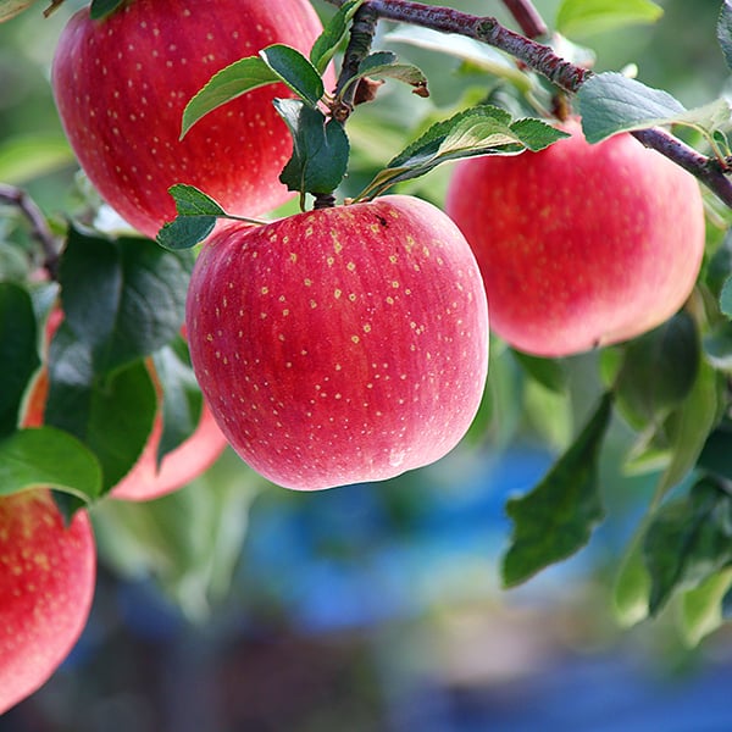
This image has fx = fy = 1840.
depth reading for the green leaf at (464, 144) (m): 0.513
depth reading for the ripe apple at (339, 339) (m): 0.527
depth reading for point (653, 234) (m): 0.656
